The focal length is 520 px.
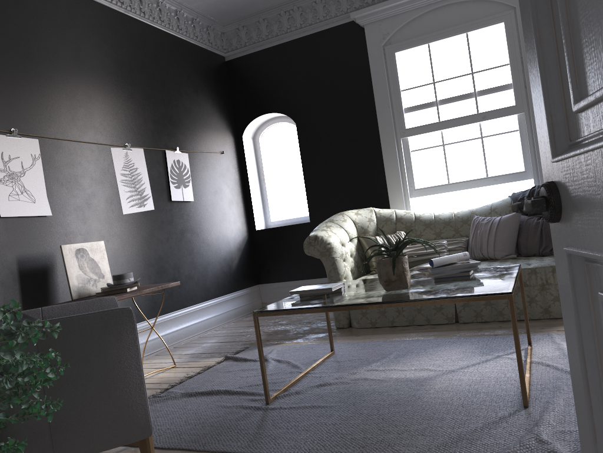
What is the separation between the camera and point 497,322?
171 inches

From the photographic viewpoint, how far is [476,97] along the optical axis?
584cm

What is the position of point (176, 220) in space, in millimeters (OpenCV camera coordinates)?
(-1403, -186, 5854)

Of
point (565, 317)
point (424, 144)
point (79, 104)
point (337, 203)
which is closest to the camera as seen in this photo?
point (565, 317)

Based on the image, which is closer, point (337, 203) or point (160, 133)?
point (160, 133)

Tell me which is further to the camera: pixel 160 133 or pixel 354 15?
pixel 354 15

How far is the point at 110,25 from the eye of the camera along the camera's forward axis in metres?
5.30

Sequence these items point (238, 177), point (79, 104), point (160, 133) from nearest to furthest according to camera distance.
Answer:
point (79, 104) < point (160, 133) < point (238, 177)

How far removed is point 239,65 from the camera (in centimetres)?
717

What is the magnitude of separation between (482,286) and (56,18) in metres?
4.31

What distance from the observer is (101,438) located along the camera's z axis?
205cm

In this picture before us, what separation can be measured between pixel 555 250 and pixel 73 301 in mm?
3779

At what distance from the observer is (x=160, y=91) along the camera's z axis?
5.89 metres

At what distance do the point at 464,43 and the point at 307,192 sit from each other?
2.58 metres

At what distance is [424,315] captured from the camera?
4.66 metres

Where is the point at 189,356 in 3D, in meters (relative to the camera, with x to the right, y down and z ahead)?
(-1.02, 1.09, 4.79)

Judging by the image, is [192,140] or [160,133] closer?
[160,133]

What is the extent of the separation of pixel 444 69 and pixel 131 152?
3595 mm

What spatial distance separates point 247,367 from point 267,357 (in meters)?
0.21

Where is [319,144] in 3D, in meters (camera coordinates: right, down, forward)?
(0.23, -1.20, 6.77)

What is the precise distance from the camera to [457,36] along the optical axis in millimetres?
5885

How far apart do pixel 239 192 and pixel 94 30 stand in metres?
2.75

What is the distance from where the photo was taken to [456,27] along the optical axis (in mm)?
5860
